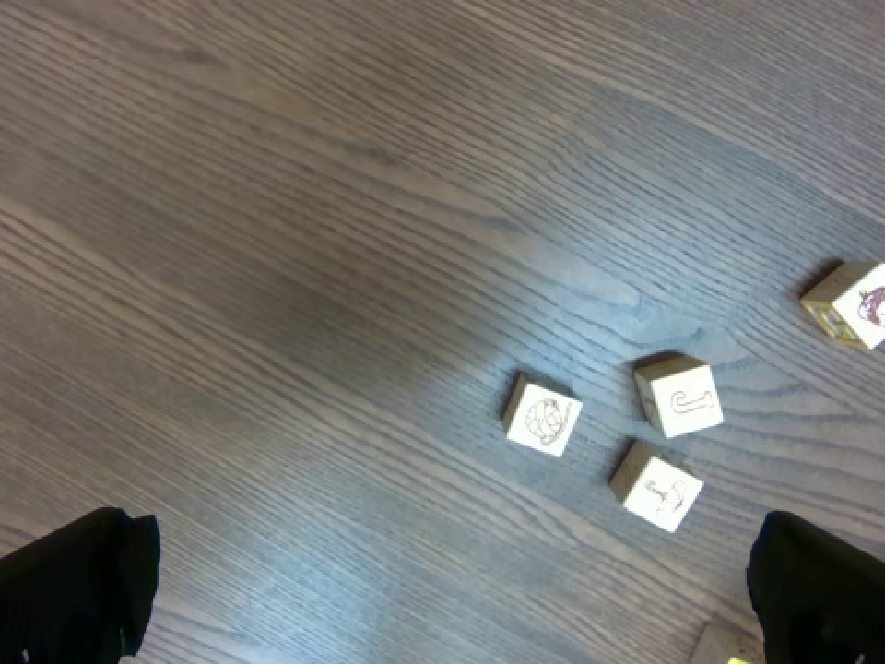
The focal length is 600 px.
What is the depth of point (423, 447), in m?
0.33
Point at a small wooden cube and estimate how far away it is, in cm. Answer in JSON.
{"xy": [655, 487], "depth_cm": 29.7}
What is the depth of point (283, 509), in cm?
33.9
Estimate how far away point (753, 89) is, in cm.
30.0
